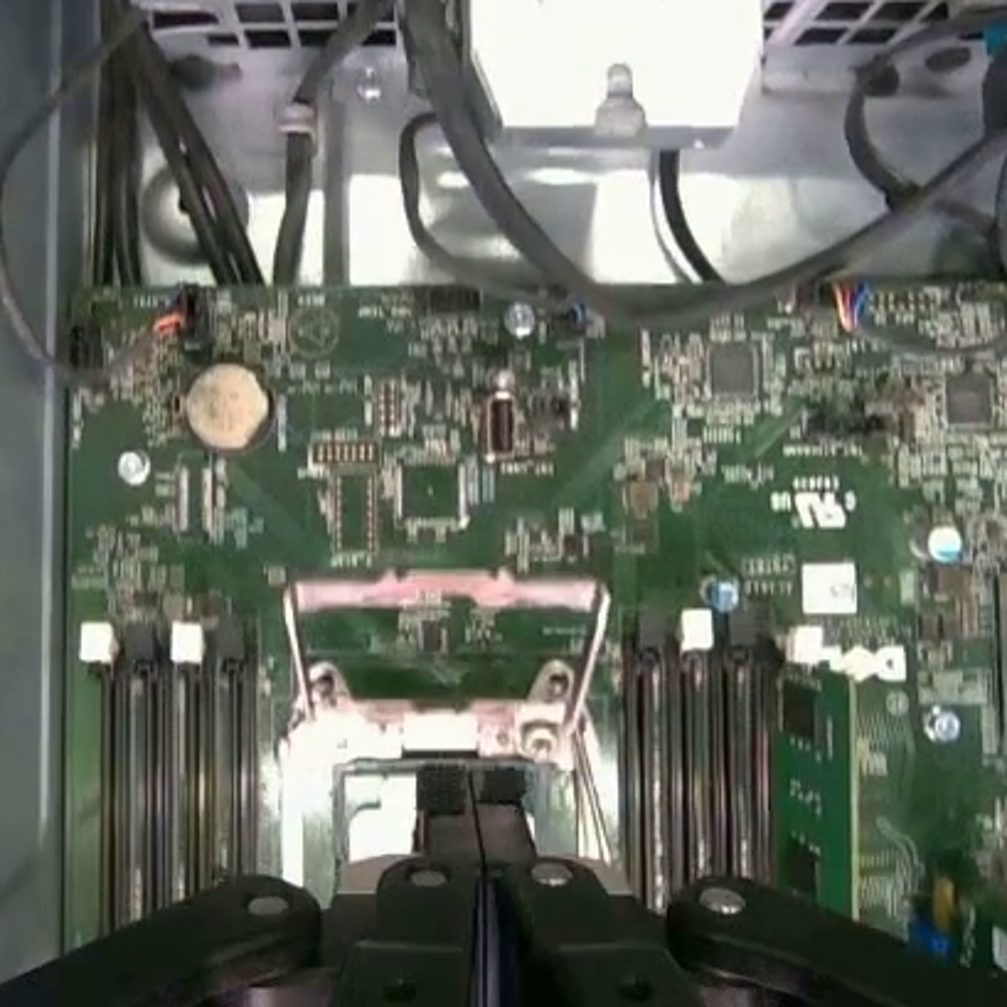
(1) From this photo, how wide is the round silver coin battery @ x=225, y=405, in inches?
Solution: Around 0.8 in, I'd say.
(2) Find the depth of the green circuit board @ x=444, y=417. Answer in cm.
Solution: Depth: 23.8 cm.
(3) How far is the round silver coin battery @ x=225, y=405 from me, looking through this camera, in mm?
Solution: Estimated at 233 mm.
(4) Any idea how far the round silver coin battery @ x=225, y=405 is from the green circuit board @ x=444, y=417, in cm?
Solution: Looks like 5.3 cm.
